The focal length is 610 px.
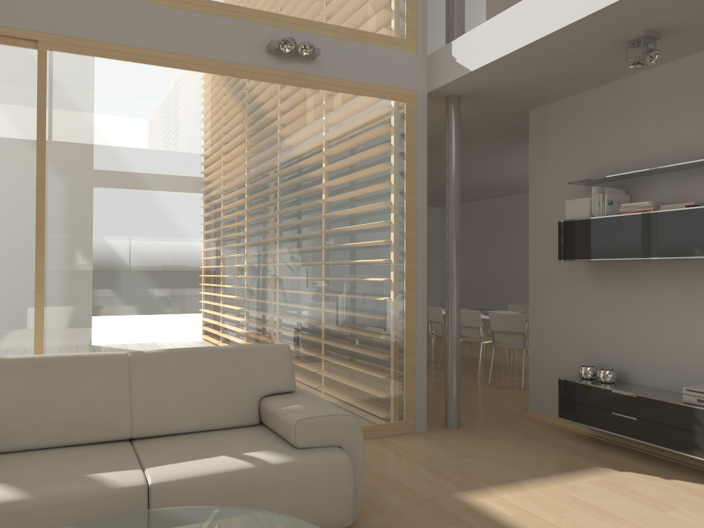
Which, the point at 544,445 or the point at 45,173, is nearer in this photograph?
the point at 45,173

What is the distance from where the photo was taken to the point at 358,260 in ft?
15.1

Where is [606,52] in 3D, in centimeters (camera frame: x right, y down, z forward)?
(166, -138, 398)

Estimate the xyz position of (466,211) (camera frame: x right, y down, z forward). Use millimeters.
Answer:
(2346, -1078, 12494)

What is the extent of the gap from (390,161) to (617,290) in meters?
1.96

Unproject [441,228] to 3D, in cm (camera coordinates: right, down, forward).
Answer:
(196, -77, 1330)

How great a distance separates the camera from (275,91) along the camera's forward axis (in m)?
4.33

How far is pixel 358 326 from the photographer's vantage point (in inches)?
181

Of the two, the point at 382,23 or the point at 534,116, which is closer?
the point at 382,23

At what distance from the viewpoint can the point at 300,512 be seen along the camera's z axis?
2.69 metres

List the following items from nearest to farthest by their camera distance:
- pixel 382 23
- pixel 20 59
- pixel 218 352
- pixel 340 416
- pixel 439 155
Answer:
pixel 340 416 < pixel 218 352 < pixel 20 59 < pixel 382 23 < pixel 439 155

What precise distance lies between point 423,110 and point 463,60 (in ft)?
1.80

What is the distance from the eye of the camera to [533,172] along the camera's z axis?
535cm

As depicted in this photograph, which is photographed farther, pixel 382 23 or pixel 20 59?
pixel 382 23

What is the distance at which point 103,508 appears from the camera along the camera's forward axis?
234 centimetres

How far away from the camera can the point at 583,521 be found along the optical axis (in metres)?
3.09

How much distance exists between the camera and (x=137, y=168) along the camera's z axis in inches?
154

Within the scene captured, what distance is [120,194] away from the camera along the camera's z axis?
12.7ft

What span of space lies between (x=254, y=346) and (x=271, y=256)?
100 centimetres

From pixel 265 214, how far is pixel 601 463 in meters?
2.82

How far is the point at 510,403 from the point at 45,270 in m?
4.25

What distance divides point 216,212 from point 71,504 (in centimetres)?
223

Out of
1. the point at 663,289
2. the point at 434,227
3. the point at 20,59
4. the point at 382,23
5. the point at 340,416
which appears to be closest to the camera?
the point at 340,416
